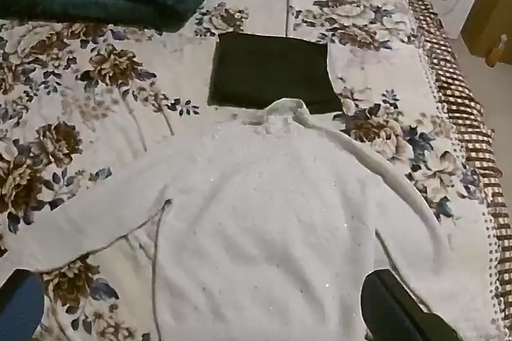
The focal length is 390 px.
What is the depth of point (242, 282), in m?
0.690
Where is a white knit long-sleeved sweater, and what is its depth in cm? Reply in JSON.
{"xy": [276, 210], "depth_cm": 75.4}
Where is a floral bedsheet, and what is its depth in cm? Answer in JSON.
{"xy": [24, 114], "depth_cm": 90.5}
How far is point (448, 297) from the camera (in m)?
0.643
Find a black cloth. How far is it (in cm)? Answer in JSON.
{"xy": [255, 71], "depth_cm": 93.7}
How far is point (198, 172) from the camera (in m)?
0.810
